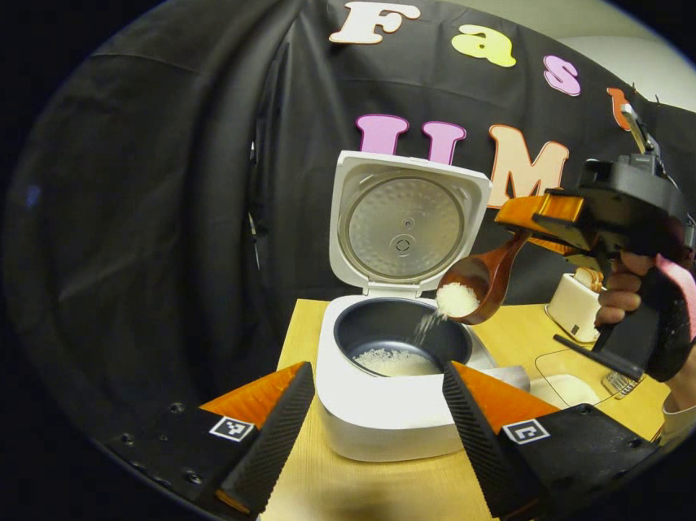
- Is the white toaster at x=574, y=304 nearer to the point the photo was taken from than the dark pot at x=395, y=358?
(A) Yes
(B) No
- (B) No
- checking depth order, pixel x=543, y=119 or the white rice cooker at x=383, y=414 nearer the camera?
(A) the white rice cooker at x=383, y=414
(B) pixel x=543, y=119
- (A) the white rice cooker at x=383, y=414
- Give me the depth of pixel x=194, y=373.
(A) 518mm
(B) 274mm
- (A) 518mm
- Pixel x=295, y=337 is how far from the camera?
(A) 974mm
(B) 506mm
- (B) 506mm
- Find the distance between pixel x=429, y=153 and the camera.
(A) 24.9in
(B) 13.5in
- (A) 24.9in
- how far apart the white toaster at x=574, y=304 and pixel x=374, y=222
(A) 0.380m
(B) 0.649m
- (B) 0.649m
